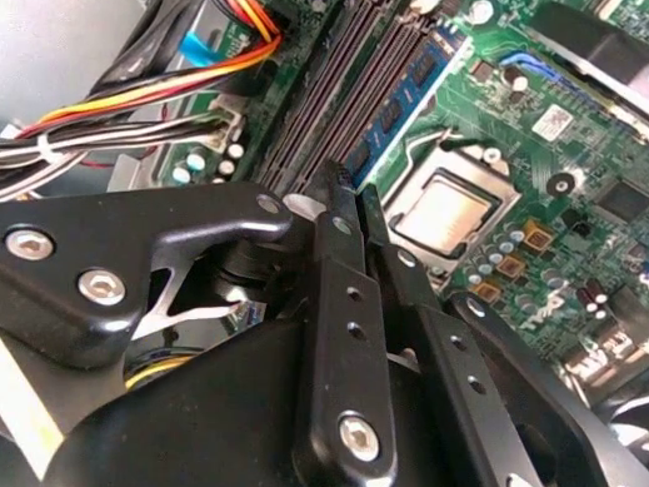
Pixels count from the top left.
Report the depth difference of point (193, 158) with respect to point (159, 123). around 4.6 cm
Find the distance between point (622, 198) and the camera. around 22.1 cm
Which object has the greater depth, point (264, 157) or point (513, 13)? point (264, 157)
